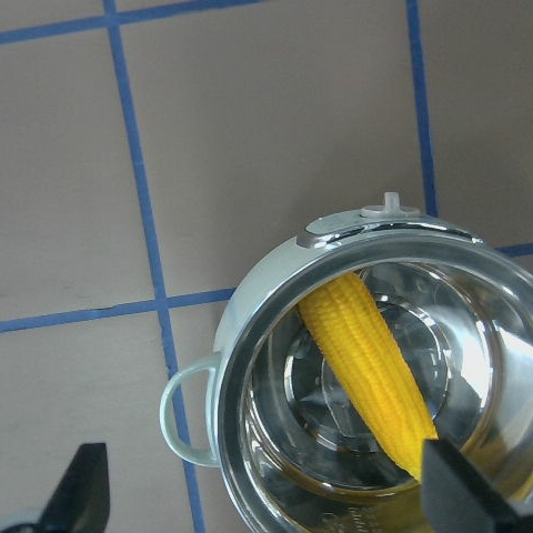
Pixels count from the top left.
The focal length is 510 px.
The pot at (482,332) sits 39.2 centimetres from the camera.
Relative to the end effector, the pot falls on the right.
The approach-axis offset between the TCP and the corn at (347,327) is 19.3 centimetres.
